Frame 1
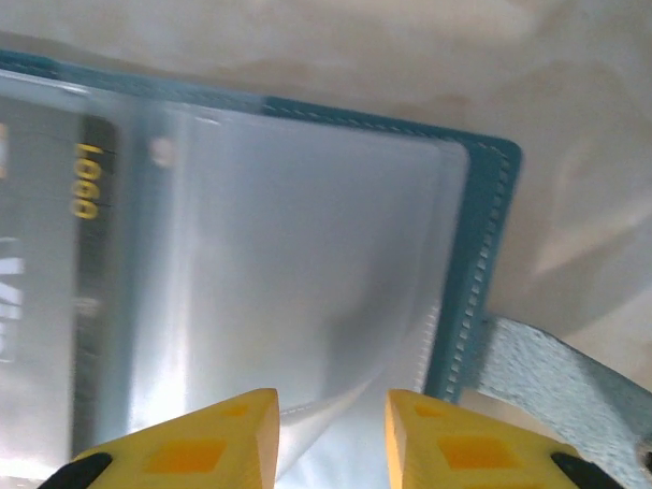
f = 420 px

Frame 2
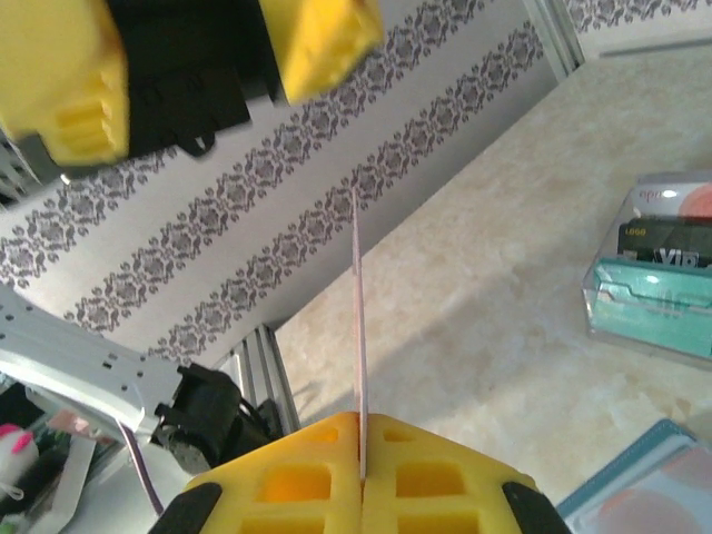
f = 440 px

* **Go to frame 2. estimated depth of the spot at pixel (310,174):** 73.0cm
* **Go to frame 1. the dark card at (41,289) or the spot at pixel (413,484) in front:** the spot at pixel (413,484)
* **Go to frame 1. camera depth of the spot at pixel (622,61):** 9.5cm
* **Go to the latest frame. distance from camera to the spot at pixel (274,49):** 15.3cm
